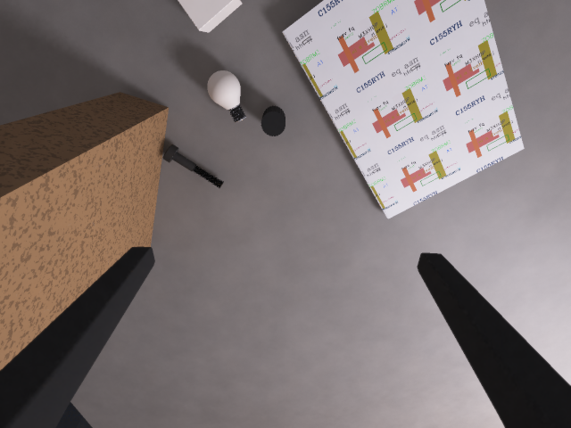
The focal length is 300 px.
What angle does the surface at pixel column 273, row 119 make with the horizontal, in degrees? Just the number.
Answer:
0
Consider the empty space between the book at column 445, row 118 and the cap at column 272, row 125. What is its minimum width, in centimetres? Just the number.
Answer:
3.7
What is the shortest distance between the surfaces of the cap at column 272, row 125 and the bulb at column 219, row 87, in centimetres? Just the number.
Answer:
1.6
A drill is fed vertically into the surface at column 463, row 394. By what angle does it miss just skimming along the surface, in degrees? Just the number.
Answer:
90
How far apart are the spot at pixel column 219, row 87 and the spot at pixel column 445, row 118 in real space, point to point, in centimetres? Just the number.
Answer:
22.3
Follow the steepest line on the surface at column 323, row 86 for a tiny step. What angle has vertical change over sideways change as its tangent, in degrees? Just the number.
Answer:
0
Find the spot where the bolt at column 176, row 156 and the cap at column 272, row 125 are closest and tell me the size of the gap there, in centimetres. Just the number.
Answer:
7.8
